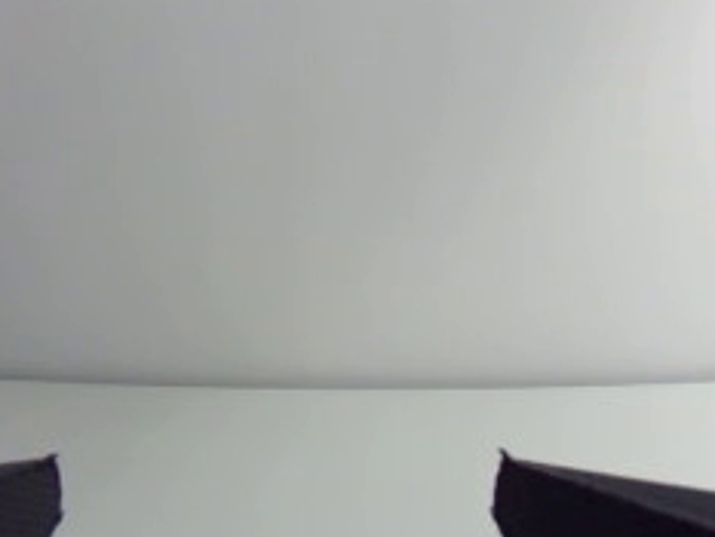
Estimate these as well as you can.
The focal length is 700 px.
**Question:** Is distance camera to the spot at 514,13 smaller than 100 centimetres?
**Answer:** yep

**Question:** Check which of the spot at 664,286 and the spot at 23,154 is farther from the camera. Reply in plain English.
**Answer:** When the spot at 664,286 and the spot at 23,154 are compared by camera distance, the farther is the spot at 664,286.

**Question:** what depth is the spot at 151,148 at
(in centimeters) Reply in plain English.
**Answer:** The distance between the camera and the spot at 151,148 comes out to 74.4 centimetres.

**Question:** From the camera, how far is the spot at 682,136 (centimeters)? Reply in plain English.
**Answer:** The distance from the camera to the spot at 682,136 is 81.4 centimetres.

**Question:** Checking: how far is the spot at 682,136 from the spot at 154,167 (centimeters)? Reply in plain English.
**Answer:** The direct distance between the spot at 682,136 and the spot at 154,167 works out to 64.8 centimetres.

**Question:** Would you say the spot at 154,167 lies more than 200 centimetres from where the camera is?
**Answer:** nope

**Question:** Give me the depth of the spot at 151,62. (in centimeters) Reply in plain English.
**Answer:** The camera sees the spot at 151,62 at a depth of 72.7 centimetres.

